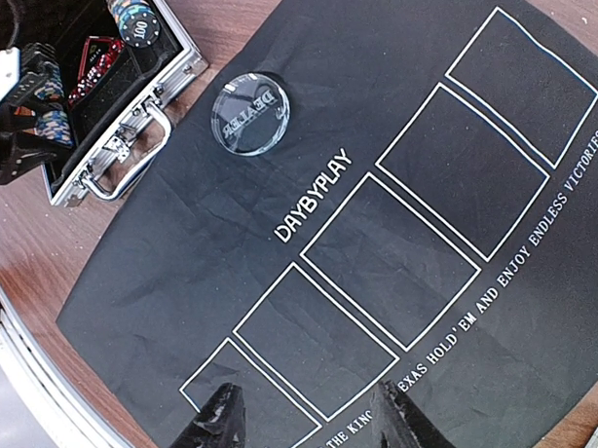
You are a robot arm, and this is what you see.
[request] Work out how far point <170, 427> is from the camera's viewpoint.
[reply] 23.8 centimeters
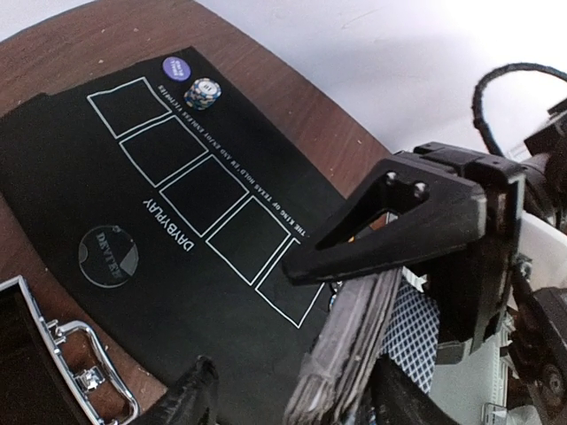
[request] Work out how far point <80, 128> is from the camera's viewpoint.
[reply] 26.7 centimeters
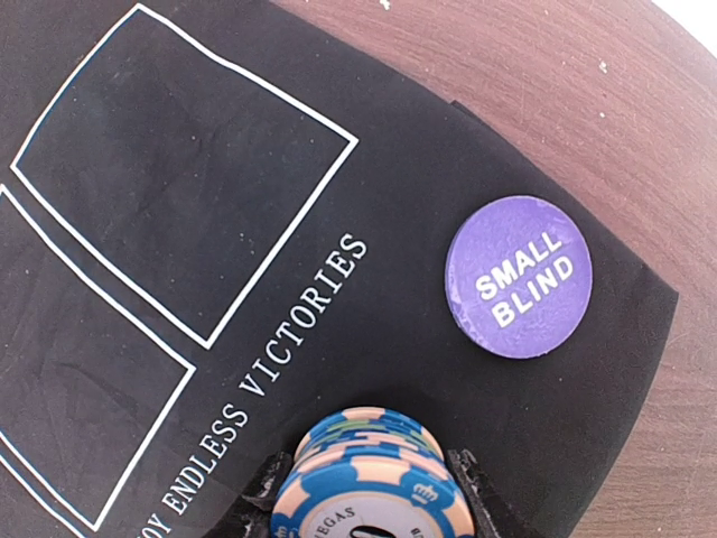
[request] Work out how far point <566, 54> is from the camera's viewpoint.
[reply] 14.4 centimeters
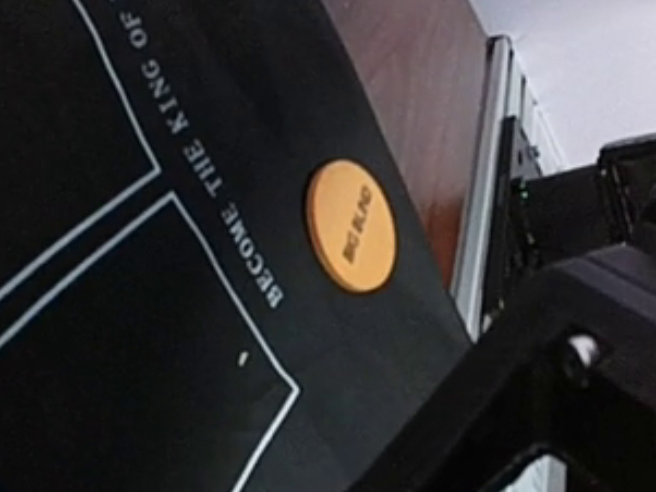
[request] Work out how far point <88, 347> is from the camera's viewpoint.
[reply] 16.2 centimeters
